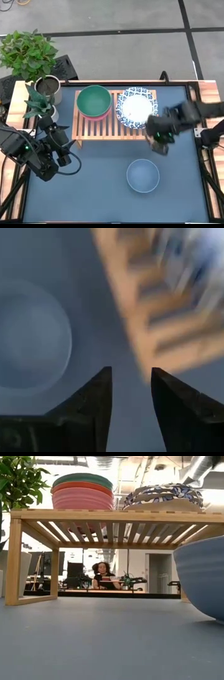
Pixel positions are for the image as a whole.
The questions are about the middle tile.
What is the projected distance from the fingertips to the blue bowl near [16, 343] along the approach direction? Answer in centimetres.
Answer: approximately 22.8 centimetres
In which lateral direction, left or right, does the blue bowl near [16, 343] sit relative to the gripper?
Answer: left
